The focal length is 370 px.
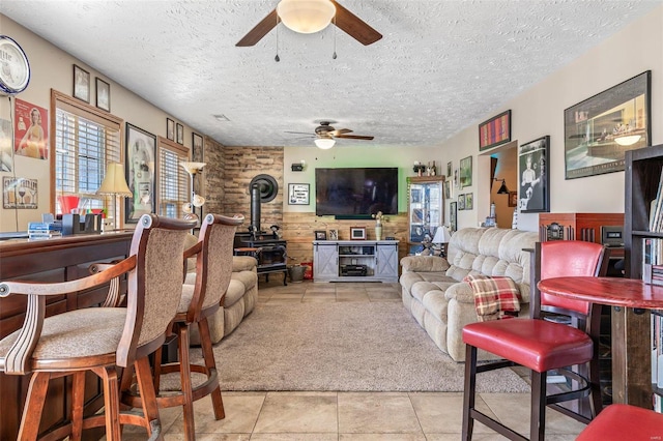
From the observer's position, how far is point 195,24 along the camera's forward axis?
2.57 metres

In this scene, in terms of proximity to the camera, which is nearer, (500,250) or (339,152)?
(500,250)

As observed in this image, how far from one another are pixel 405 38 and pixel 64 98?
9.02ft

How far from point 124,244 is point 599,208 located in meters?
3.44

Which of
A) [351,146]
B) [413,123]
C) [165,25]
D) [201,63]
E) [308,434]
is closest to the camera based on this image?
[308,434]

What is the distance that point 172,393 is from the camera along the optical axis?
7.91 feet

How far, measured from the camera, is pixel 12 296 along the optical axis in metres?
1.44

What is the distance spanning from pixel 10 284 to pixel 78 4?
205 cm

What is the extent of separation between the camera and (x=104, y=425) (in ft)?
5.92

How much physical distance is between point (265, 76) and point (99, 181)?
1.88 meters

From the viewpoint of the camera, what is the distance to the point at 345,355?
10.1 ft

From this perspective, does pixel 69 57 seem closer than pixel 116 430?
No

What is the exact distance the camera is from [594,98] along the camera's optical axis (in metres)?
2.89

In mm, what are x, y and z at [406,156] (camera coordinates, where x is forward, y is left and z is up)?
(7293, -1494, 1267)

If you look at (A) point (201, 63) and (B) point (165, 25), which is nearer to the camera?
(B) point (165, 25)

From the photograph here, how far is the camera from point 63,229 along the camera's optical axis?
1.97 meters

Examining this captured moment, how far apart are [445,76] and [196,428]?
3.49m

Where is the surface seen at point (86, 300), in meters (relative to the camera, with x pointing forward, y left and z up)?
(1.91, 1.28, -0.42)

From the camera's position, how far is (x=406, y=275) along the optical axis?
4539mm

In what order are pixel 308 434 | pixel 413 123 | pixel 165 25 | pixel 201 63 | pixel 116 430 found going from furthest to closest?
pixel 413 123 > pixel 201 63 > pixel 165 25 > pixel 308 434 > pixel 116 430

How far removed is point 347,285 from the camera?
6445 mm

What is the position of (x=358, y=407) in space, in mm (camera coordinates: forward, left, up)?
(2242, -168, -1143)

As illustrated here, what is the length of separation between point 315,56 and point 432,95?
5.37 ft
